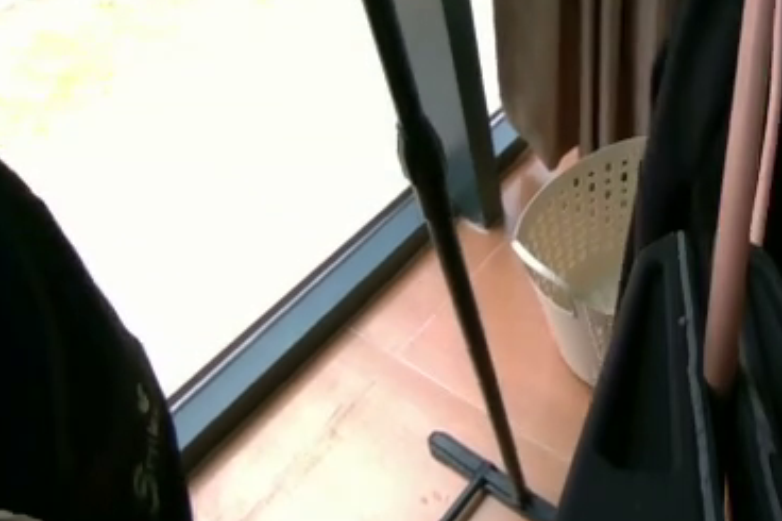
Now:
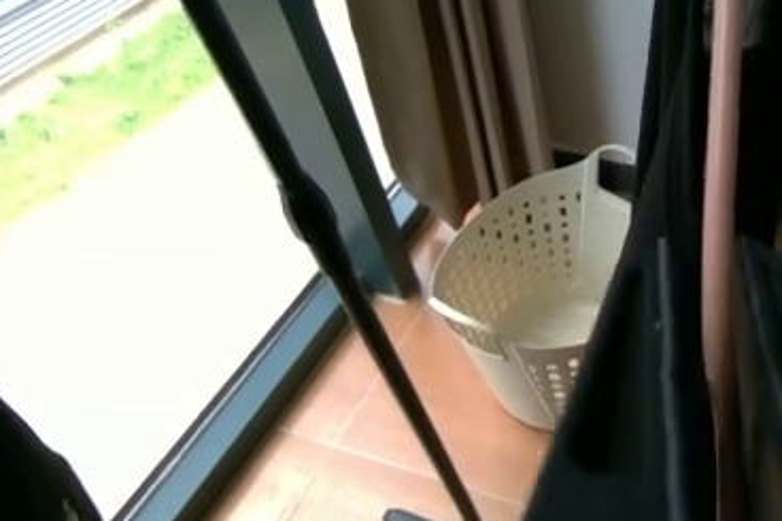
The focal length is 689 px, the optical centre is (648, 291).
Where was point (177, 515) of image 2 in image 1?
[244, 390]
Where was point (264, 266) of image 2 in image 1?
[359, 167]
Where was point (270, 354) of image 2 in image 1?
[354, 256]
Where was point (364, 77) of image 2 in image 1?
[492, 4]
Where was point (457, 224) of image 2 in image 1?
[552, 165]
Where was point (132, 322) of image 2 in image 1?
[235, 202]
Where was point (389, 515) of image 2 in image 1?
[435, 437]
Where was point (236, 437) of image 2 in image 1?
[309, 329]
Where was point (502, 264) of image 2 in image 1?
[589, 217]
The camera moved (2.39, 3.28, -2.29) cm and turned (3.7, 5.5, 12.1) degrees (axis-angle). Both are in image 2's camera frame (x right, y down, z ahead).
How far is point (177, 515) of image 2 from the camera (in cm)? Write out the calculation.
In image 1: (244, 390)
Lens distortion: small
Without the rotation = (244, 390) rotated by (-3.7, -5.5, -12.1) degrees = (180, 540)
Parallax in y = 540 - 515 = 25 px
Pixels from centre = 540 - 291 = 249 px
Depth = (focal length · move down - pixels from centre · move ahead) / parallax = (689 · 3.28 - 249 · (-2.29)) / 25 = (2259.92 - (-570.21)) / 25 = 2830.13 / 25 = 113.2 cm
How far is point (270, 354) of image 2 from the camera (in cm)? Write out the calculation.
In image 1: (354, 256)
Lens distortion: small
Without the rotation = (354, 256) rotated by (-3.7, -5.5, -12.1) degrees = (276, 372)
Parallax in y = 372 - 354 = 18 px
Pixels from centre = 372 - 291 = 81 px
Depth = (focal length · move down - pixels from centre · move ahead) / parallax = (689 · 3.28 - 81 · (-2.29)) / 18 = (2259.92 - (-185.49)) / 18 = 2445.41 / 18 = 135.9 cm
